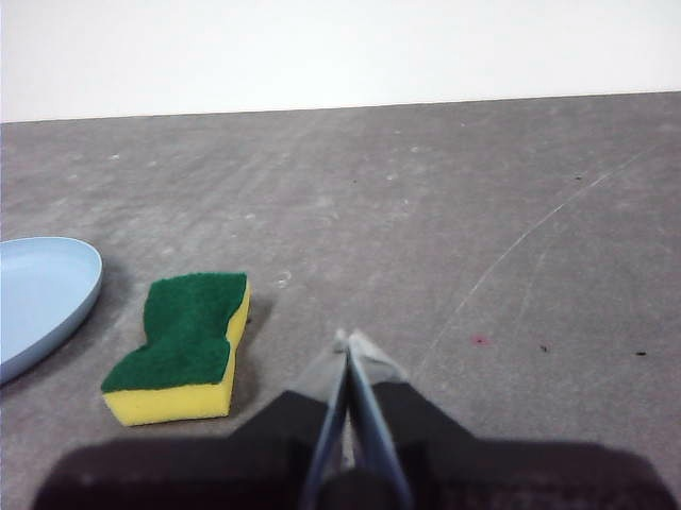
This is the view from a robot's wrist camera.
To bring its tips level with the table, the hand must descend 12.5 cm.
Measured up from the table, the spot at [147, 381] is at 3.7 cm.
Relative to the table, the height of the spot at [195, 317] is 3.4 cm.
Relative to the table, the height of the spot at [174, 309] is 3.2 cm.
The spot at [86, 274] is 1.6 cm above the table.
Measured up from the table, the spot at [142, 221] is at 0.0 cm.
